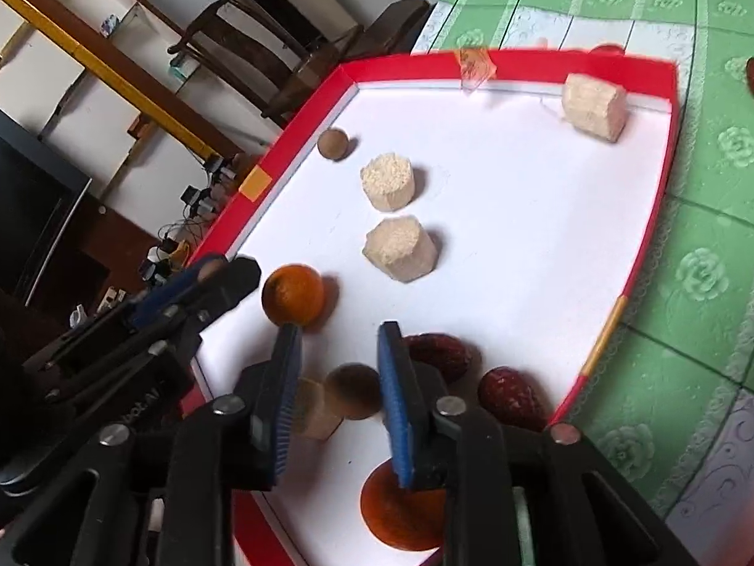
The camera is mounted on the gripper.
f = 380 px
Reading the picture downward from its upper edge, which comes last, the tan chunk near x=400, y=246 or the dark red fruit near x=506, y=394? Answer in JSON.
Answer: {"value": "the dark red fruit"}
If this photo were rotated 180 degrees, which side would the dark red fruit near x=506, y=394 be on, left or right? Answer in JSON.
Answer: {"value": "left"}
